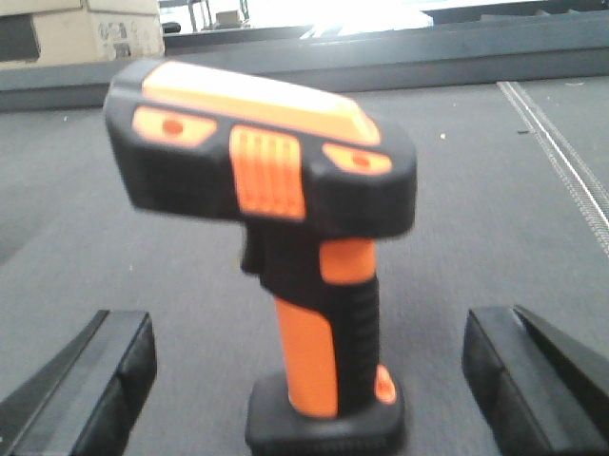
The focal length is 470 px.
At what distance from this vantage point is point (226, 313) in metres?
0.33

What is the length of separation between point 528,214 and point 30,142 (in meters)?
0.68

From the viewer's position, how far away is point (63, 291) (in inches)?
14.53

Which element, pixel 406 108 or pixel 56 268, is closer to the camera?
pixel 56 268

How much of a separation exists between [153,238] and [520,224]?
0.31 meters

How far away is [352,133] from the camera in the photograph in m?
0.17

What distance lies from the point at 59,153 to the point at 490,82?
64.0 cm

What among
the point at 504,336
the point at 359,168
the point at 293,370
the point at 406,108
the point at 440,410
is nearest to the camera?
the point at 504,336

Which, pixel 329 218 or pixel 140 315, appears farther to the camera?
pixel 329 218

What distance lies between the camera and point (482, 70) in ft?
2.41

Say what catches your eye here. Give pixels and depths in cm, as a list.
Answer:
- scanner gun (314, 314): 19.4 cm

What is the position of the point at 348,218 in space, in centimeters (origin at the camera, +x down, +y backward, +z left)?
(0.2, -16.1, -1.6)

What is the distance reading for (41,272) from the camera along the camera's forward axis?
1.296 feet

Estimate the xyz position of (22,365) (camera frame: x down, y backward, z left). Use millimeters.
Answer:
(96, -302, 176)

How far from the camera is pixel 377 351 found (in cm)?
21.5

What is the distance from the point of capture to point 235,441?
9.38 inches

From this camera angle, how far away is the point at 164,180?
15.3 centimetres

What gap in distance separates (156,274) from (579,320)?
29.5 cm
